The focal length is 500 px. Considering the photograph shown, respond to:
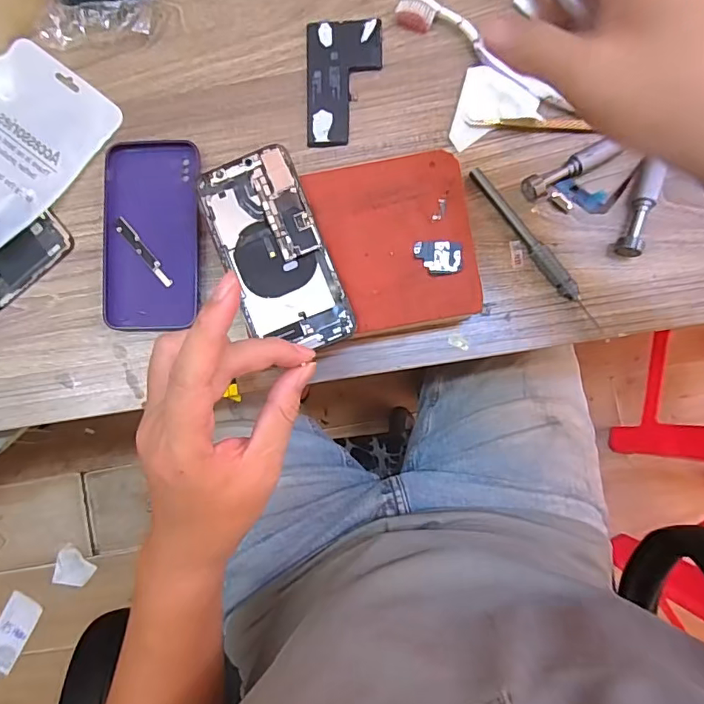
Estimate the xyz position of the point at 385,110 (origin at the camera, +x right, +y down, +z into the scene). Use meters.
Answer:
(0.024, -0.185, 0.389)

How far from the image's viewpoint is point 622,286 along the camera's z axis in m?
0.387

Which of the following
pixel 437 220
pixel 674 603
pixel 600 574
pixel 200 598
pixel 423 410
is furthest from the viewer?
pixel 674 603

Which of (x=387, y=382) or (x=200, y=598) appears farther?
(x=387, y=382)

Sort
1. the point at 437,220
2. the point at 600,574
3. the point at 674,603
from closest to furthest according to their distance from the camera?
the point at 437,220, the point at 600,574, the point at 674,603

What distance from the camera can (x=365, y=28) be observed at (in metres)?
0.384

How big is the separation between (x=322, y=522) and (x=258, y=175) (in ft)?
1.114

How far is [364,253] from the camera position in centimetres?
34.3

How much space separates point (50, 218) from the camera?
0.373 metres

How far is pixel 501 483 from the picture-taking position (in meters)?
0.516

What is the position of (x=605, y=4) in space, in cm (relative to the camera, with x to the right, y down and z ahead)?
(11.3, -15.6, 23.7)

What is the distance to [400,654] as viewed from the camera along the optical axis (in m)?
0.281

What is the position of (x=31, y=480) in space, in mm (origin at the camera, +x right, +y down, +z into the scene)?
(-731, 294, 1077)

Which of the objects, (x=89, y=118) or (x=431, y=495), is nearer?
(x=89, y=118)

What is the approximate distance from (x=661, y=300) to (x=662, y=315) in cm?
1.1

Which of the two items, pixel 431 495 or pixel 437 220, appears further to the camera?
pixel 431 495

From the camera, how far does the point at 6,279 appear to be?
370 mm

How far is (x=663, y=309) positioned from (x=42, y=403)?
0.471 m

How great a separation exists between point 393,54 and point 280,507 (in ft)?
1.375

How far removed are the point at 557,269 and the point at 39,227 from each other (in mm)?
391

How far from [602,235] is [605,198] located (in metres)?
0.027

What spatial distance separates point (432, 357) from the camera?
14.85 inches

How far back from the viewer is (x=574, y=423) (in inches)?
21.15
